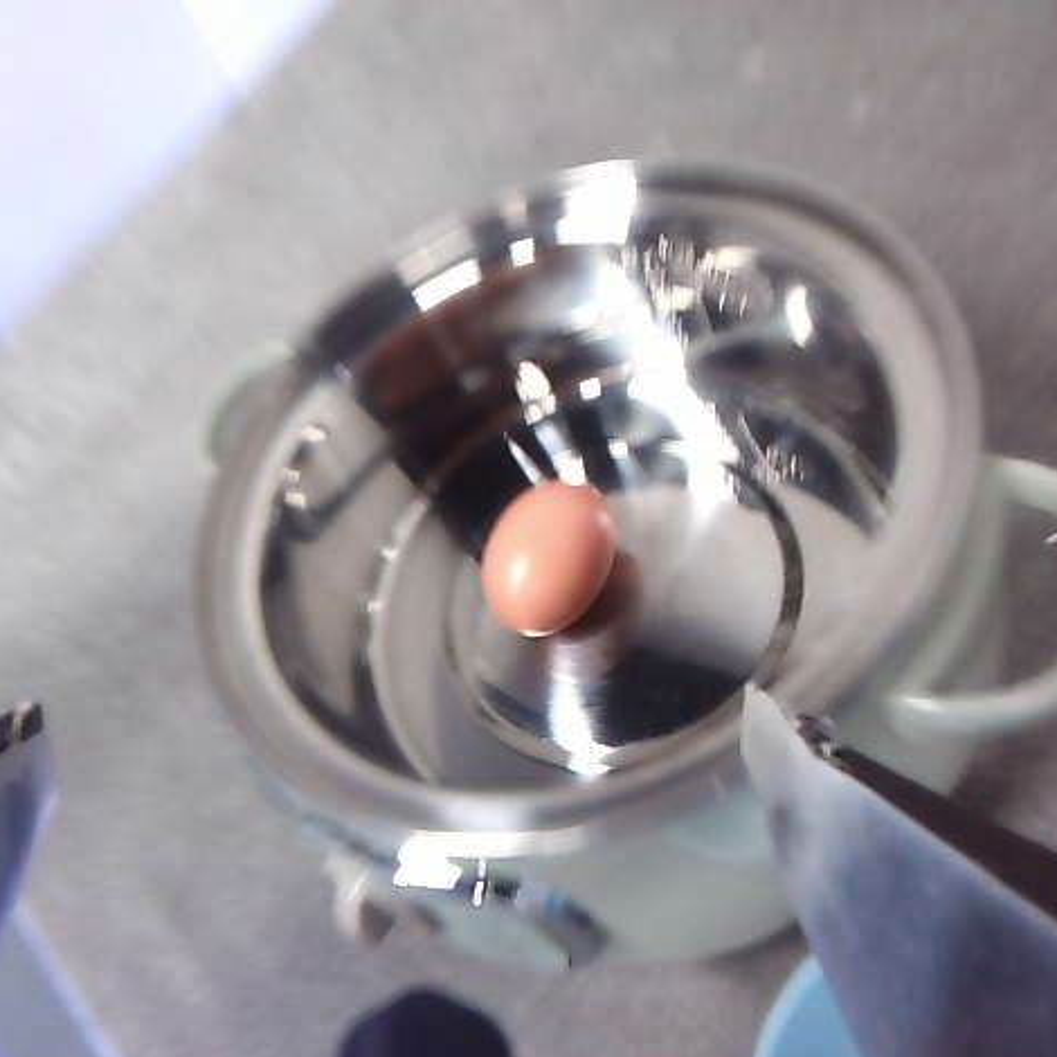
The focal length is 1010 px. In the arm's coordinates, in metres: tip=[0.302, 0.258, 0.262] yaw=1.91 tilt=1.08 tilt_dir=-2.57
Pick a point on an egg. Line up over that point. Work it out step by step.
Egg: pixel (549, 558)
Going straight down, the gripper lands: below the image
Offset right in the image ≈ -0.016 m
Offset up in the image ≈ 0.141 m
Image right, in the arm's axes = (cos(yaw), sin(yaw)) = (cos(1.91), sin(1.91)) = (-0.333, 0.943)
Image up, in the arm's axes = (-sin(yaw), cos(yaw)) = (-0.943, -0.333)
Move = offset right · image right + offset up · image up = -0.016 · (-0.333, 0.943) + 0.141 · (-0.943, -0.333) = (-0.128, -0.062) m
Target = tip + move = (0.302, 0.258) + (-0.128, -0.062) = (0.174, 0.196) m
Distance to move = √((-0.128)² + (-0.062)²) = 0.142 m
Lined up already (within 0.02 m)? 0.142 ≥ 0.02, so no
